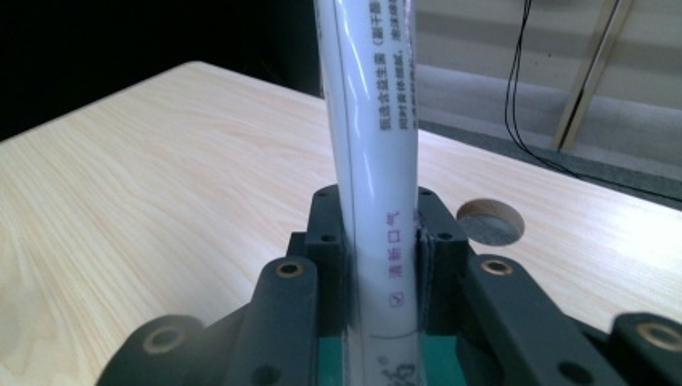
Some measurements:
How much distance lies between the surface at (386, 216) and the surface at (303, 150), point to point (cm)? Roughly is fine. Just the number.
30
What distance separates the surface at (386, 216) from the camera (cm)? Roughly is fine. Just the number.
8
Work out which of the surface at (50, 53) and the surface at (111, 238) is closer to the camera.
surface at (111, 238)
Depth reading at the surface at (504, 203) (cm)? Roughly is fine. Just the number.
28
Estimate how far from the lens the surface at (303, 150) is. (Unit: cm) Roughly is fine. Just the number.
37
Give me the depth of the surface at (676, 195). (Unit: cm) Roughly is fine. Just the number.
107
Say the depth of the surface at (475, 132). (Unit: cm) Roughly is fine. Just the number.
147
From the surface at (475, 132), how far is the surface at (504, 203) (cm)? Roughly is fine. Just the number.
129
